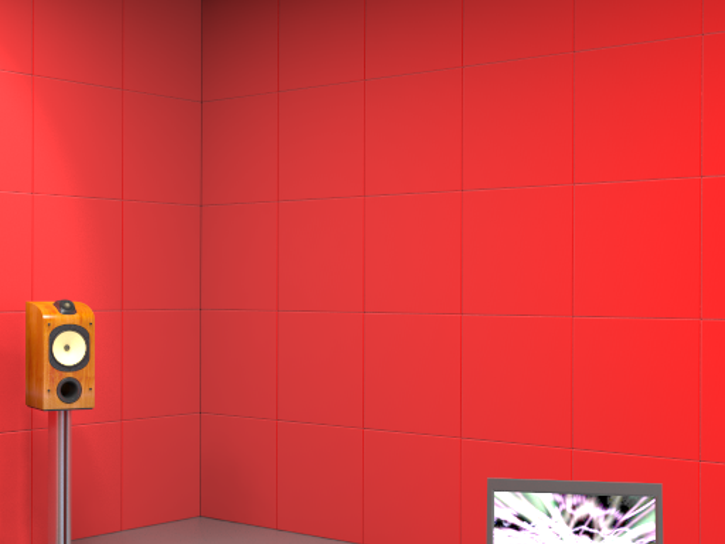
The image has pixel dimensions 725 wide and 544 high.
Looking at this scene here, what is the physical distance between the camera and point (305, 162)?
18.5ft

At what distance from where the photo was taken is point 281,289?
5.71m

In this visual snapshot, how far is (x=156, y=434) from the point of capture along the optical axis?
579 cm

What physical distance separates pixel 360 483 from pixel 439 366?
0.67 metres

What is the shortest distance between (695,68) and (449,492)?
1910 millimetres

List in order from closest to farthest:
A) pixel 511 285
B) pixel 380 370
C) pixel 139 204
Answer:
pixel 511 285
pixel 380 370
pixel 139 204

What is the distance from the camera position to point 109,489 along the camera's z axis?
18.3 ft

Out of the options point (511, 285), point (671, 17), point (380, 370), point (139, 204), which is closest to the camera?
point (671, 17)

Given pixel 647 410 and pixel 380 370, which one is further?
pixel 380 370

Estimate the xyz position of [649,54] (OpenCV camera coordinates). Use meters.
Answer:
(1.03, -0.78, 4.62)

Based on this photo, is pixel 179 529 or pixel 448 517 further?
pixel 179 529

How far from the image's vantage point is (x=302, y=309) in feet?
18.5

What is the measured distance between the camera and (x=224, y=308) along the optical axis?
5.93 metres

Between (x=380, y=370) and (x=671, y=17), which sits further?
(x=380, y=370)

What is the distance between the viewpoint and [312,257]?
559 centimetres

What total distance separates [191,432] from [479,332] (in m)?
1.67

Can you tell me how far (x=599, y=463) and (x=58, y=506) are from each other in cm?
205

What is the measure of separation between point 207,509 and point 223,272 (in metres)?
1.14

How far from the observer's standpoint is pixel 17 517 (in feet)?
17.0

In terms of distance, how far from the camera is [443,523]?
5142 mm

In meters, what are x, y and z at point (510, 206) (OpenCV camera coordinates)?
(0.58, -0.26, 4.97)

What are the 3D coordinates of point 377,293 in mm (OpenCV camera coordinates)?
(62, 94, 5366)

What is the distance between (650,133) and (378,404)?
5.31 feet
